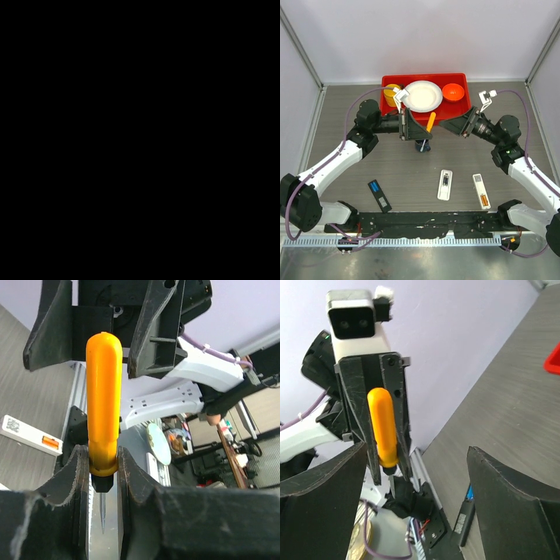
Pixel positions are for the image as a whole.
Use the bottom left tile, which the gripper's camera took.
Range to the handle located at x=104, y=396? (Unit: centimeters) 10.5 cm.
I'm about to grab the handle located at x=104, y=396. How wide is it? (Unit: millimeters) 16 mm.
